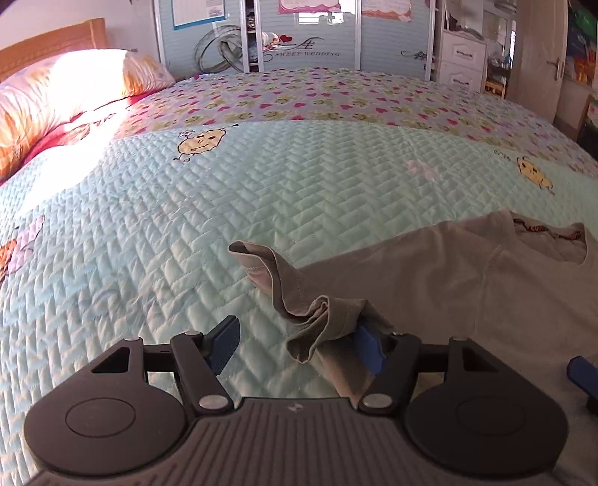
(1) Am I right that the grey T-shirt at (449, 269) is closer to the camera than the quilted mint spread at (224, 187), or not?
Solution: yes
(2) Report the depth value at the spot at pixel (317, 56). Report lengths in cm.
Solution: 158.8
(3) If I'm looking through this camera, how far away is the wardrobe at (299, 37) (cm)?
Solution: 149.6
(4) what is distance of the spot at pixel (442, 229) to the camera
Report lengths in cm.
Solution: 22.3
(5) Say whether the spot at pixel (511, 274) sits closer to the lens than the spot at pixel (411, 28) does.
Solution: yes
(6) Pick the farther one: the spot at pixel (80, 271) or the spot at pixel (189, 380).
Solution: spot at pixel (80, 271)
